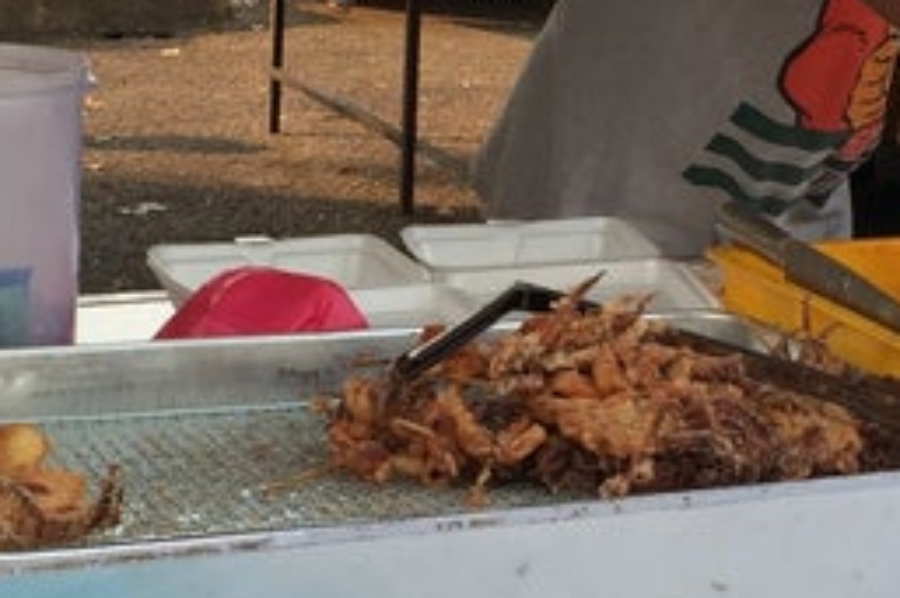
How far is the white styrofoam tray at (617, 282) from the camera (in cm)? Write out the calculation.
Edges: (442, 285), (712, 285)
Real size ≈ 24.5 cm
Apparent size = 712 − 442 = 270 px
Focal length ≈ 2460 px
Depth = focal length × real size ÷ apparent size = 2460 × 24.5 ÷ 270 = 223.2 cm
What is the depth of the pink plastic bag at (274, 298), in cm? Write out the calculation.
Edges: (155, 334), (368, 324)
Real size ≈ 17.7 cm
Apparent size = √((368 − 155)² + (334 − 324)²) = 213 px
Depth = focal length × real size ÷ apparent size = 2460 × 17.7 ÷ 213 = 204.4 cm
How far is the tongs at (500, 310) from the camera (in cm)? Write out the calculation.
Edges: (393, 361), (602, 273)
Real size ≈ 16.6 cm
Apparent size = √((602 − 393)² + (361 − 273)²) = 227 px
Depth = focal length × real size ÷ apparent size = 2460 × 16.6 ÷ 227 = 179.9 cm
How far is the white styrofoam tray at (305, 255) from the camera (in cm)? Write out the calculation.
Edges: (150, 270), (410, 259)
Real size ≈ 24.5 cm
Apparent size = √((410 − 150)² + (270 − 259)²) = 260 px
Depth = focal length × real size ÷ apparent size = 2460 × 24.5 ÷ 260 = 231.8 cm
